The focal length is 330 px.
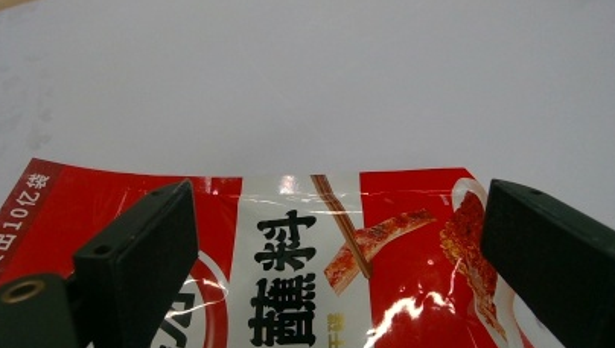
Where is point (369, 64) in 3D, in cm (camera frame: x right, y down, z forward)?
(4.2, -7.6, 22.9)

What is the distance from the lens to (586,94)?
8.19 inches

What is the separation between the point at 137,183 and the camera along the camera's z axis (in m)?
0.163

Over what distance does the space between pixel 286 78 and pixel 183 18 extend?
0.118 metres

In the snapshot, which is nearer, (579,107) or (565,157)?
(565,157)

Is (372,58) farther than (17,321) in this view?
Yes

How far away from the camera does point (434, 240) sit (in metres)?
0.132

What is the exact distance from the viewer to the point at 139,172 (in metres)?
0.179

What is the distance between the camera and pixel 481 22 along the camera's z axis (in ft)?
0.843

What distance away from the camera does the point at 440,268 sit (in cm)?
12.5

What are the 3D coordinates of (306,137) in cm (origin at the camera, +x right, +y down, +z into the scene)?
(0.0, -2.1, 19.2)

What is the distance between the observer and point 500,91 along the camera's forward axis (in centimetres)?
21.1

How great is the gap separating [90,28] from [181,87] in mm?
118

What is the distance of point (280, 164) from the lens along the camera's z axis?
18.0 centimetres

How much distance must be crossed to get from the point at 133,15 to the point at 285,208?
0.772ft

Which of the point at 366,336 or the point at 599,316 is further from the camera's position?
the point at 366,336

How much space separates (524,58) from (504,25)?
42 millimetres
